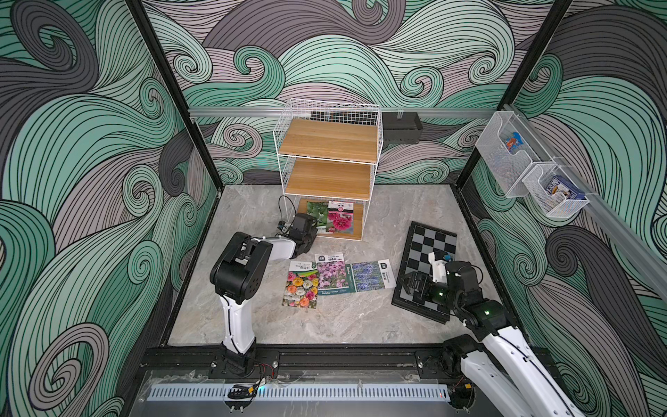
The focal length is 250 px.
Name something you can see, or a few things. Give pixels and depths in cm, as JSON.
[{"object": "pink flower seed packet", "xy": [335, 276], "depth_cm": 92.9}, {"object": "mixed colour flower seed packet", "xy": [301, 291], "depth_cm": 89.7}, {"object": "black base rail", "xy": [402, 361], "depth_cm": 76.9}, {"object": "blue red item in bin", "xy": [512, 143], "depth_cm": 85.2}, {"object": "grey slotted cable duct", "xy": [425, 392], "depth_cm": 71.3}, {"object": "blue card box in bin", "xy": [558, 184], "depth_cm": 68.2}]
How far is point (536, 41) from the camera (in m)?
0.792
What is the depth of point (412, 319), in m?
0.838
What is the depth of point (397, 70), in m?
0.868
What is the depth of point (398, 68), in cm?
86.6
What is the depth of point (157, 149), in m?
0.839
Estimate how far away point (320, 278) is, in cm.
92.1
